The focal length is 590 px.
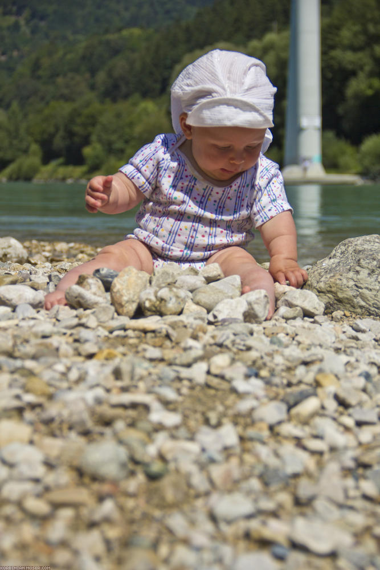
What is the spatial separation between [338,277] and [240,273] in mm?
430

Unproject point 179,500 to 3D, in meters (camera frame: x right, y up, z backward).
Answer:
(-0.02, -0.40, -1.09)

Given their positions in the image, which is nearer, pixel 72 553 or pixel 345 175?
pixel 72 553

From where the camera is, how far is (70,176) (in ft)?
171

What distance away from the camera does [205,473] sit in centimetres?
115

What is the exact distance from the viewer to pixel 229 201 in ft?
9.04

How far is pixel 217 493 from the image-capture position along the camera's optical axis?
111cm

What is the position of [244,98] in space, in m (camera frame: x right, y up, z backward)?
(0.22, 0.75, -2.38)

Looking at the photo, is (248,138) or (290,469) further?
(248,138)

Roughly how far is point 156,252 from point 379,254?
1.00 m

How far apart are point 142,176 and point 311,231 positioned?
128 inches

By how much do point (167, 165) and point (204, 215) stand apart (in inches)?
11.4

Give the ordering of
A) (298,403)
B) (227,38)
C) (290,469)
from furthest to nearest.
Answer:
1. (227,38)
2. (298,403)
3. (290,469)

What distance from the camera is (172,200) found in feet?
8.98

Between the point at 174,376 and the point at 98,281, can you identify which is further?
the point at 98,281

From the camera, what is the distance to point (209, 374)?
155 cm

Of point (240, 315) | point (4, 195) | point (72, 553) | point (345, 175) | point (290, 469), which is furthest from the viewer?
point (345, 175)

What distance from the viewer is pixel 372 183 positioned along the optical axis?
23.0 meters

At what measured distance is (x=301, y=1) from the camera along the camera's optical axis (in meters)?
24.9

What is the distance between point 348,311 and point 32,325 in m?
1.32

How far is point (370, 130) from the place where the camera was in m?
32.9

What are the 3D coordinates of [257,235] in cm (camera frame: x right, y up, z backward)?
(65, 48, -572)

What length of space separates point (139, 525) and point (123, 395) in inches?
14.0
